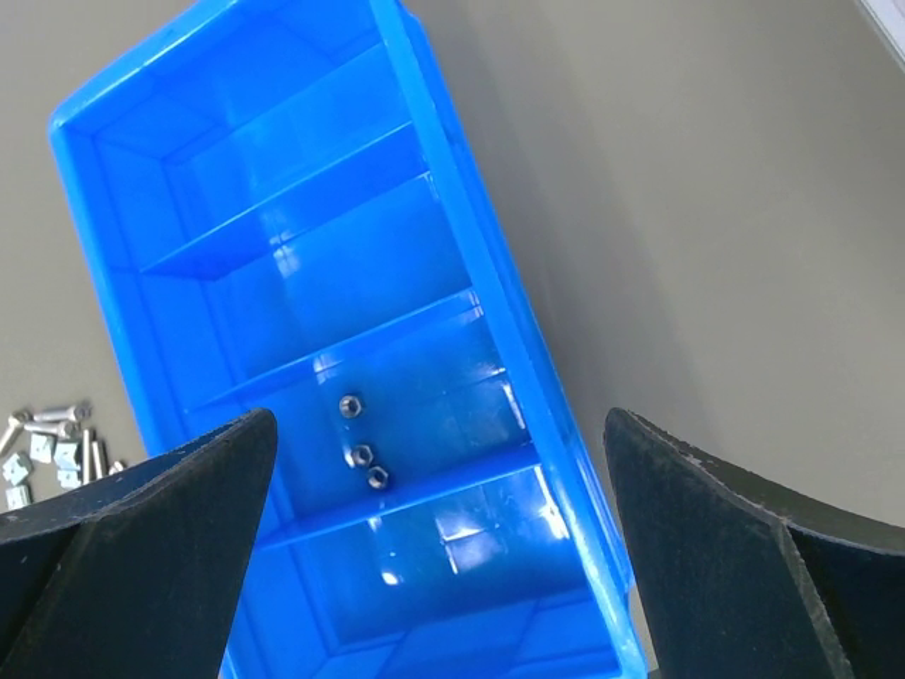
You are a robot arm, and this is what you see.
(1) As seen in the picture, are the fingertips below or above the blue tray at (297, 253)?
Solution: below
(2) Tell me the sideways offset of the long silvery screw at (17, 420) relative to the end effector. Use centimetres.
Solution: left: 32.7 cm
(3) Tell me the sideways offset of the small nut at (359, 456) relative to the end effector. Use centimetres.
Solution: left: 5.1 cm
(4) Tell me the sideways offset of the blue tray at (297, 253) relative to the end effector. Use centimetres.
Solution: left: 9.0 cm
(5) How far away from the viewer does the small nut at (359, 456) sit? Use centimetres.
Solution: 32.8 cm
